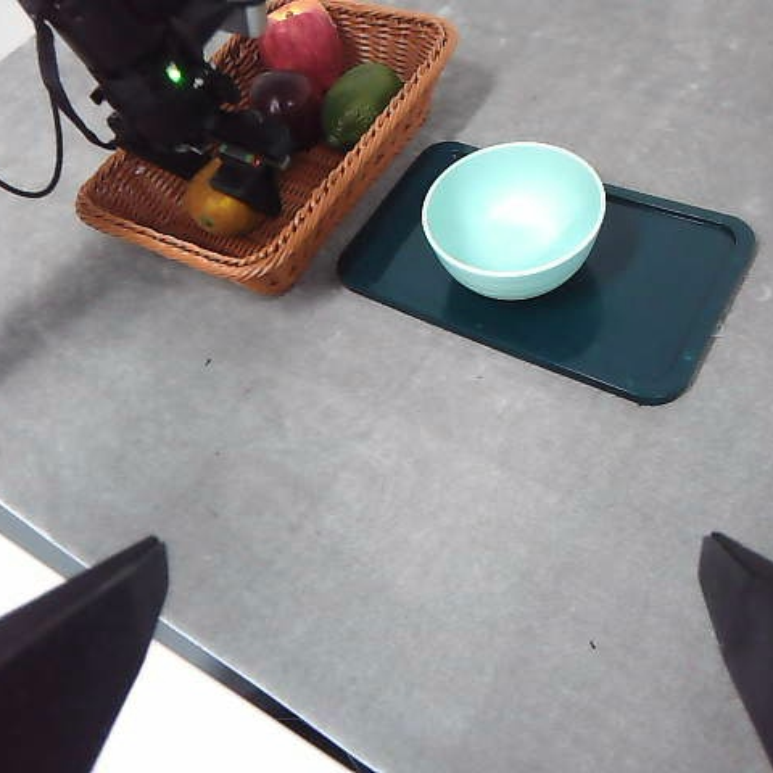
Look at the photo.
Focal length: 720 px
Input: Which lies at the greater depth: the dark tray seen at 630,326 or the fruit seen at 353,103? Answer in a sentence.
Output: Of the pair the dark tray seen at 630,326 and the fruit seen at 353,103, the one farther out is the fruit.
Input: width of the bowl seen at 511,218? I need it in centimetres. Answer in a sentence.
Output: The real width of the bowl seen at 511,218 is roughly 11.5 centimetres.
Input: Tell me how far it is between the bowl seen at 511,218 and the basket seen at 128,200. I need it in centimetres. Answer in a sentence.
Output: Going straight from the bowl seen at 511,218 to the basket seen at 128,200 covers 29.5 centimetres.
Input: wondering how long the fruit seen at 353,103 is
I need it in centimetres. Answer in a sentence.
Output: Measured end to end, the fruit seen at 353,103 is approximately 7.2 centimetres.
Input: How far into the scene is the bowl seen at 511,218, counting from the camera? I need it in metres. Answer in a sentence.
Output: The camera is separated from the bowl seen at 511,218 by 0.520 metres.
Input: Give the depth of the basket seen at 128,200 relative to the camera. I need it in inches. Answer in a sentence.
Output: In this image, the depth of the basket seen at 128,200 is roughly 22.1 inches.
